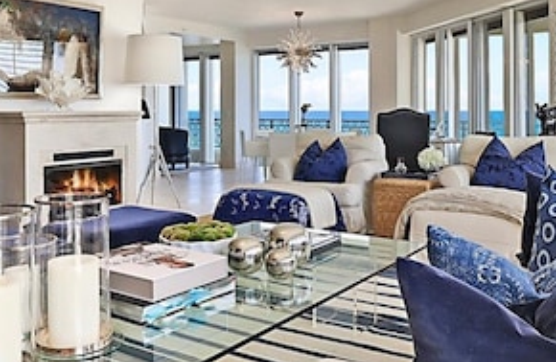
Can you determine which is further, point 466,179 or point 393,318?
point 466,179

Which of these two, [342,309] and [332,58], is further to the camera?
[332,58]

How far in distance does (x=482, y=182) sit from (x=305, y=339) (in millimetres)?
2046

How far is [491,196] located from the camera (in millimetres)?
3703

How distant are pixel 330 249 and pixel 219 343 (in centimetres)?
120

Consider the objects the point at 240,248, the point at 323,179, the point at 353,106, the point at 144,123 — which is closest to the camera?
the point at 240,248

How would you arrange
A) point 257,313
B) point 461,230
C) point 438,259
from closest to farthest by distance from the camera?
point 438,259, point 257,313, point 461,230

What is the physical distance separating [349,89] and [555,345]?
9.41m

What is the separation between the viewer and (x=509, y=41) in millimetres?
6497

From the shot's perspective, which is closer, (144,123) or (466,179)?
(466,179)

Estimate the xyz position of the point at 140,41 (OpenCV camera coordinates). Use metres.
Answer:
(-1.36, -1.40, 5.93)

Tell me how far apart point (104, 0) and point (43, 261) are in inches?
201

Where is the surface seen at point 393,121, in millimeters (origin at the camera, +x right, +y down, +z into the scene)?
(1294, -671, 6657)

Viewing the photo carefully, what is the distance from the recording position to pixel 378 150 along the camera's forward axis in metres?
5.33

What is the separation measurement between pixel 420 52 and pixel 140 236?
262 inches

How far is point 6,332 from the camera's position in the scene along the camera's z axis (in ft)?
4.40

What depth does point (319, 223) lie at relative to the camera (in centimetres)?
447

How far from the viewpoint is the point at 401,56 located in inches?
351

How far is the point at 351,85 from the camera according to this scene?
10.2m

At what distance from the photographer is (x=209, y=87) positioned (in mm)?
11541

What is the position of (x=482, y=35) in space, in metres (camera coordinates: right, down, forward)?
(2.51, -1.79, 7.22)

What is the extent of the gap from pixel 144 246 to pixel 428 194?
2.12 m

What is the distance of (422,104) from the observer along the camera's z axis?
29.0ft
